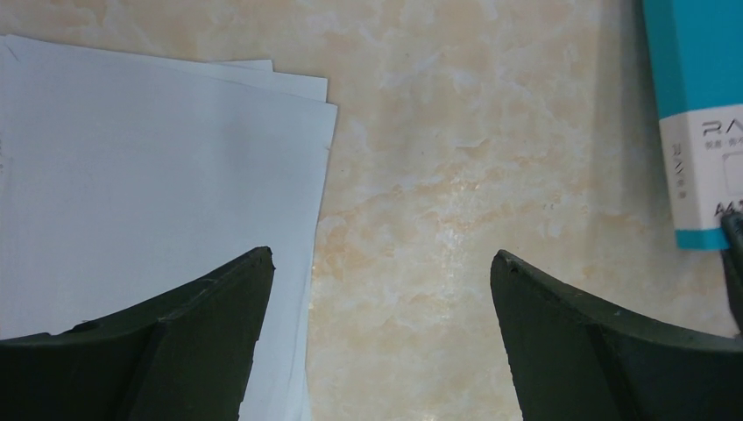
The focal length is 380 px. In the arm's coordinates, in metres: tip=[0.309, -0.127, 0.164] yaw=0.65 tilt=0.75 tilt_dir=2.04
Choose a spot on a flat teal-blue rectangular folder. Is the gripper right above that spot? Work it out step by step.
Flat teal-blue rectangular folder: at (692, 70)
Spot straight below the gripper: (346, 210)
Offset right in the image ~ 0.222 m
Offset up in the image ~ 0.097 m
Image right, in the arm's axes = (cos(yaw), sin(yaw)) = (cos(0.65), sin(0.65)) = (0.796, 0.605)
Image up, in the arm's axes = (-sin(yaw), cos(yaw)) = (-0.605, 0.796)
Move = offset right * image right + offset up * image up = 0.222 * (0.796, 0.605) + 0.097 * (-0.605, 0.796) = (0.118, 0.212) m
Goal = tip + move = (0.309, -0.127) + (0.118, 0.212) = (0.427, 0.085) m
Length of the move = sqrt(0.118**2 + 0.212**2) = 0.243 m
Lined up (within 0.02 m)? 0.243 >= 0.02, so no
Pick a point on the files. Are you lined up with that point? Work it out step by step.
Files: at (158, 175)
Spot straight below the gripper: (346, 210)
Offset right in the image ~ -0.135 m
Offset up in the image ~ 0.027 m
Image right, in the arm's axes = (cos(yaw), sin(yaw)) = (cos(0.65), sin(0.65)) = (0.796, 0.605)
Image up, in the arm's axes = (-sin(yaw), cos(yaw)) = (-0.605, 0.796)
Move = offset right * image right + offset up * image up = -0.135 * (0.796, 0.605) + 0.027 * (-0.605, 0.796) = (-0.124, -0.060) m
Goal = tip + move = (0.309, -0.127) + (-0.124, -0.060) = (0.185, -0.187) m
Length of the move = sqrt((-0.124)**2 + (-0.060)**2) = 0.138 m
Lined up (within 0.02 m)? 0.138 >= 0.02, so no
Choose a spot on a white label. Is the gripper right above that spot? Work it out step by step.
White label: at (705, 175)
Spot straight below the gripper: (346, 210)
Offset right in the image ~ 0.234 m
Offset up in the image ~ 0.029 m
Image right, in the arm's axes = (cos(yaw), sin(yaw)) = (cos(0.65), sin(0.65)) = (0.796, 0.605)
Image up, in the arm's axes = (-sin(yaw), cos(yaw)) = (-0.605, 0.796)
Move = offset right * image right + offset up * image up = 0.234 * (0.796, 0.605) + 0.029 * (-0.605, 0.796) = (0.169, 0.165) m
Goal = tip + move = (0.309, -0.127) + (0.169, 0.165) = (0.478, 0.038) m
Length of the move = sqrt(0.169**2 + 0.165**2) = 0.236 m
Lined up (within 0.02 m)? 0.236 >= 0.02, so no
